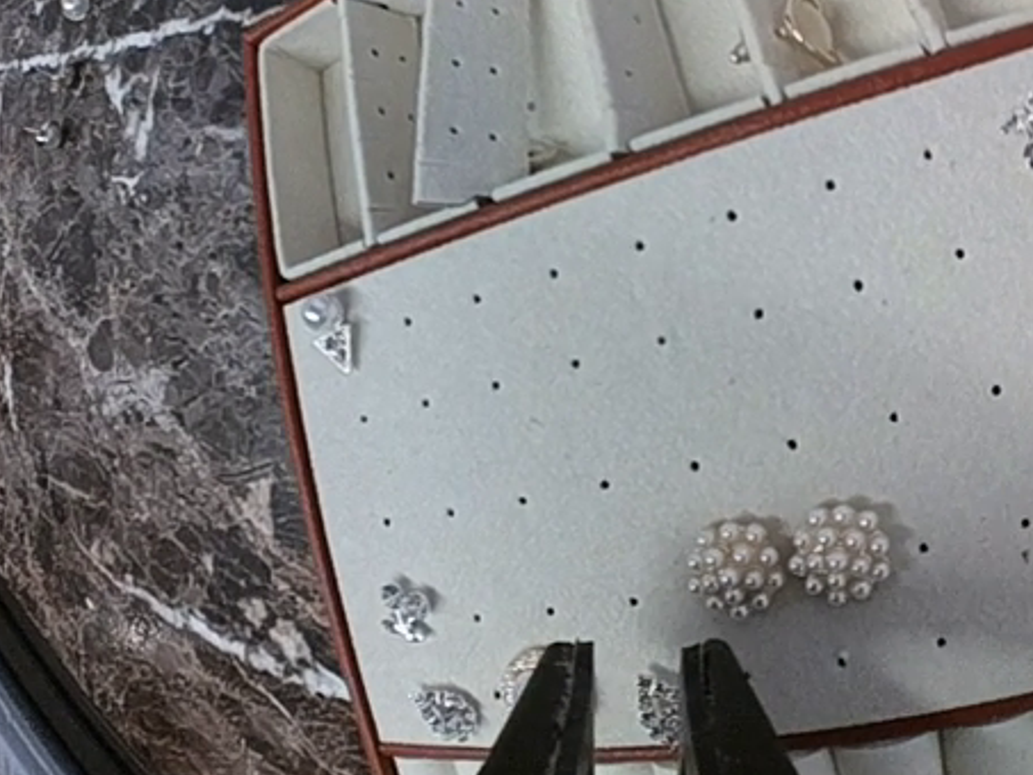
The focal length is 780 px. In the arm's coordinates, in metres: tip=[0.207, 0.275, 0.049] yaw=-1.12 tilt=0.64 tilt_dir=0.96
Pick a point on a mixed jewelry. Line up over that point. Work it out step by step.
Mixed jewelry: pixel (801, 559)
Going straight down, the gripper lands at: (672, 637)
Offset right in the image ≈ 0.019 m
Offset up in the image ≈ 0.014 m
Image right, in the arm's axes = (cos(yaw), sin(yaw)) = (cos(-1.12), sin(-1.12)) = (0.436, -0.900)
Image up, in the arm's axes = (-sin(yaw), cos(yaw)) = (0.900, 0.436)
Move = offset right * image right + offset up * image up = 0.019 * (0.436, -0.900) + 0.014 * (0.900, 0.436) = (0.021, -0.011) m
New position = tip + move = (0.207, 0.275) + (0.021, -0.011) = (0.228, 0.264) m
Length of the move = sqrt(0.021^2 + (-0.011)^2) = 0.024 m
Already lined up (within 0.02 m)? 0.024 >= 0.02, so no
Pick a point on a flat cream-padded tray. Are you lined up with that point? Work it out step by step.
Flat cream-padded tray: pixel (609, 345)
Going straight down, the gripper lands at: (672, 637)
Offset right in the image ≈ -0.009 m
Offset up in the image ≈ 0.044 m
Image right, in the arm's axes = (cos(yaw), sin(yaw)) = (cos(-1.12), sin(-1.12)) = (0.436, -0.900)
Image up, in the arm's axes = (-sin(yaw), cos(yaw)) = (0.900, 0.436)
Move = offset right * image right + offset up * image up = -0.009 * (0.436, -0.900) + 0.044 * (0.900, 0.436) = (0.036, 0.027) m
New position = tip + move = (0.207, 0.275) + (0.036, 0.027) = (0.243, 0.302) m
Length of the move = sqrt(0.036^2 + 0.027^2) = 0.045 m
Lined up (within 0.02 m)? 0.045 >= 0.02, so no
